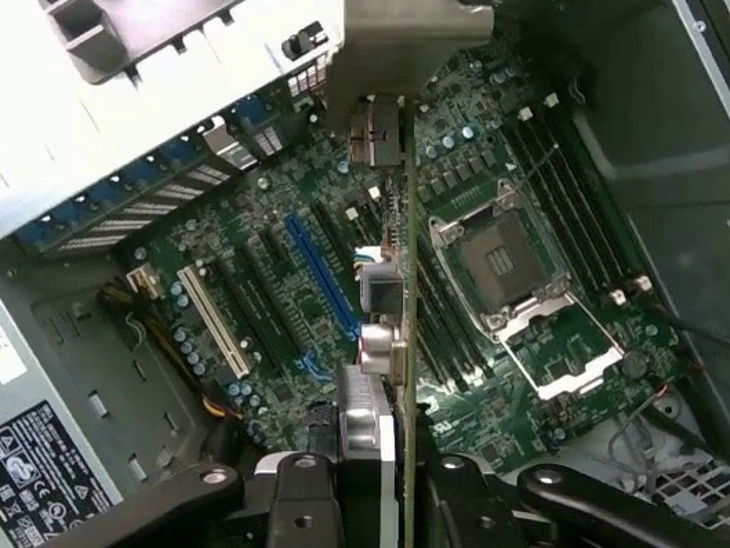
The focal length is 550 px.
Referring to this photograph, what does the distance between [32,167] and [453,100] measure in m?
0.311

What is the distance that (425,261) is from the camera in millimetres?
390

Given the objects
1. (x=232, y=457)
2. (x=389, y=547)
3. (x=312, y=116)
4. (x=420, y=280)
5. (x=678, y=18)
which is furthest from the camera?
(x=420, y=280)

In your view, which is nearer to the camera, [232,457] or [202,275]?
[232,457]

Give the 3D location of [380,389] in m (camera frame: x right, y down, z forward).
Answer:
(0.004, 0.029, 0.135)

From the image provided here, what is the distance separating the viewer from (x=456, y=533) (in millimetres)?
84

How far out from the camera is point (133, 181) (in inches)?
10.44

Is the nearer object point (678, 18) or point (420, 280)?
point (678, 18)

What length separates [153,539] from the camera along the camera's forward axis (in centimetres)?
8.4

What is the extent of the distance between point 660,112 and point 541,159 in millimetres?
96

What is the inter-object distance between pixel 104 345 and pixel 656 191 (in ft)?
1.136

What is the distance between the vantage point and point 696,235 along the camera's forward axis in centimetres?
33.2

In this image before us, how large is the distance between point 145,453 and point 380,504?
0.700ft

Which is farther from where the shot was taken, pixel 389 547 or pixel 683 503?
pixel 683 503

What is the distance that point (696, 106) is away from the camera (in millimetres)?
266

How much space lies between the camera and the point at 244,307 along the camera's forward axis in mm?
379

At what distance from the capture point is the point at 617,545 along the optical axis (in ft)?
0.295

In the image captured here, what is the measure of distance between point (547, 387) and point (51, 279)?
30.4 centimetres

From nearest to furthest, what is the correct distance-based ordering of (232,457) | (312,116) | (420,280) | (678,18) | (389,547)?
1. (389,547)
2. (678,18)
3. (232,457)
4. (312,116)
5. (420,280)

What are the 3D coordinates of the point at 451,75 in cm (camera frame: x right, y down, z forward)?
(6.1, -13.9, 38.0)

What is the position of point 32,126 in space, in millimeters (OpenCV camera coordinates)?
(-245, -109, 381)

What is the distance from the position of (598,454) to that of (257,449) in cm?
25.4

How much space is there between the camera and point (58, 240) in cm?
26.7
